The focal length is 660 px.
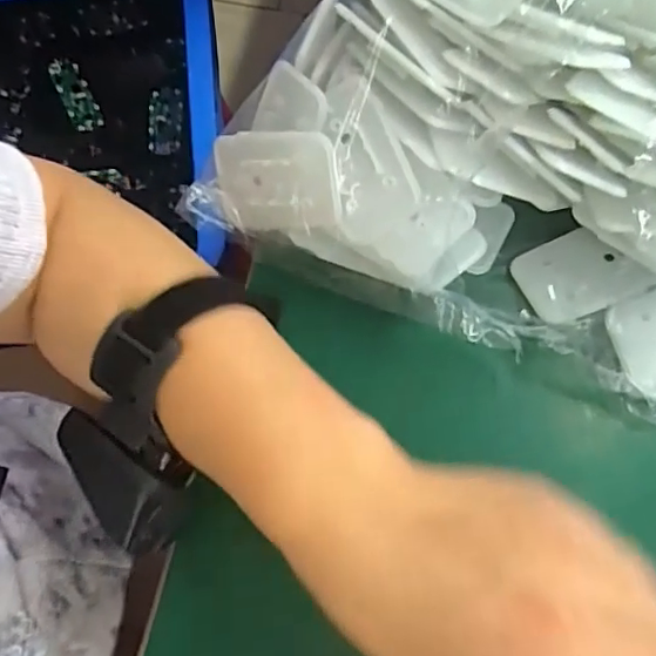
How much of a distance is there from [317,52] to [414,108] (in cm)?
5.6

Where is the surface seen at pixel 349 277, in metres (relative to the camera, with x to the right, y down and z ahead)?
(0.011, -0.024, 0.304)

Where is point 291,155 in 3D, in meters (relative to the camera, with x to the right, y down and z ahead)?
(-0.015, -0.078, 0.292)

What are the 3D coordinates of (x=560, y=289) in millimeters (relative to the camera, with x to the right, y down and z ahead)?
(113, -19, 309)

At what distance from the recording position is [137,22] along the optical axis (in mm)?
604

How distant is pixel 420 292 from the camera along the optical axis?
299mm

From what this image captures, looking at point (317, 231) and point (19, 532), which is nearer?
point (317, 231)

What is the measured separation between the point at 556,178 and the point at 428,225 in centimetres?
6.1

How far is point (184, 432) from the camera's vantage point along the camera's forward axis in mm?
253

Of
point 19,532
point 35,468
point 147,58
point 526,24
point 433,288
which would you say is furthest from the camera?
point 147,58

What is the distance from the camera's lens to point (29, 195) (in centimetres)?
26.7

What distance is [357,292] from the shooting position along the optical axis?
305mm

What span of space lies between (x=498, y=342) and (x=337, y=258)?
3.25 inches

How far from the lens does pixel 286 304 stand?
0.327 m

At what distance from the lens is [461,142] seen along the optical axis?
11.02 inches

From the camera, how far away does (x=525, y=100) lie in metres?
0.280

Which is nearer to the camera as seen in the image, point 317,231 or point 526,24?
point 526,24

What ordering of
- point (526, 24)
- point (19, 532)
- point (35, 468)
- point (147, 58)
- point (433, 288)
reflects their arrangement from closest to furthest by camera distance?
point (526, 24), point (433, 288), point (19, 532), point (35, 468), point (147, 58)

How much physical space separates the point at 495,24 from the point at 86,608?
0.340 m

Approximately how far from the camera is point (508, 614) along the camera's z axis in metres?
0.189

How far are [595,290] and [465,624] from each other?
178 millimetres

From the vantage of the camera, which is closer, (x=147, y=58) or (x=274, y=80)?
(x=274, y=80)

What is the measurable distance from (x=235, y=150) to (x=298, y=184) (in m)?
0.034
